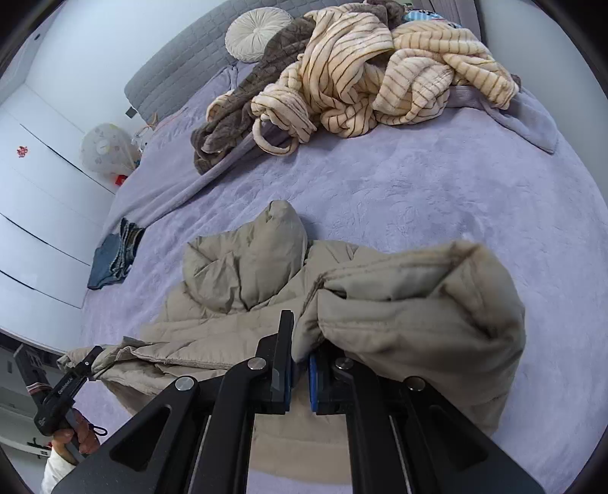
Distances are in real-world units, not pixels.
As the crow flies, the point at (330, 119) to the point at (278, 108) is 12.0 cm.
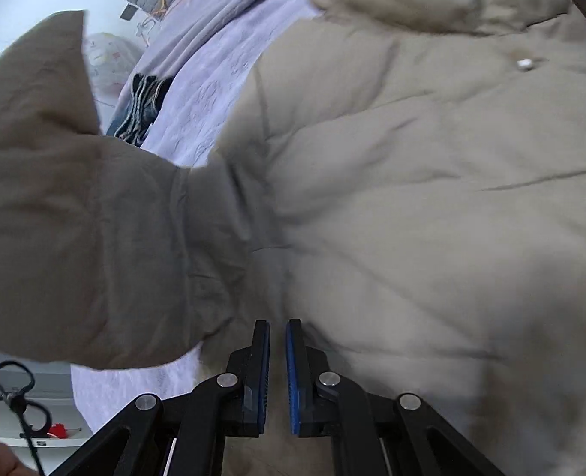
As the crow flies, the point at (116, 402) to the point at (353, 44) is 50.2 cm.
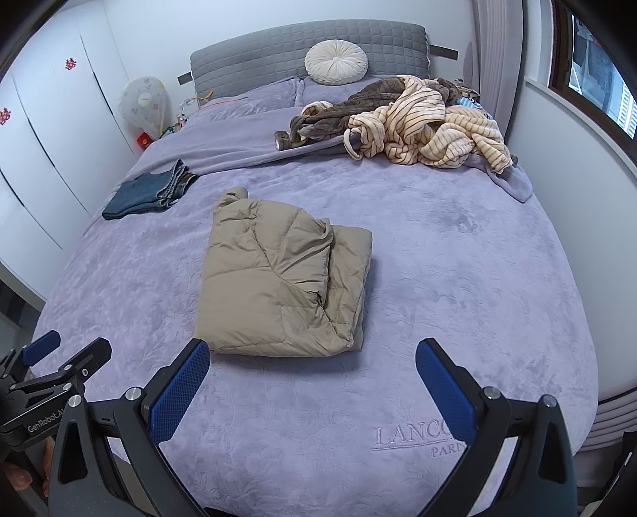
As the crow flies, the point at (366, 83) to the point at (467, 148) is 88.4 cm.
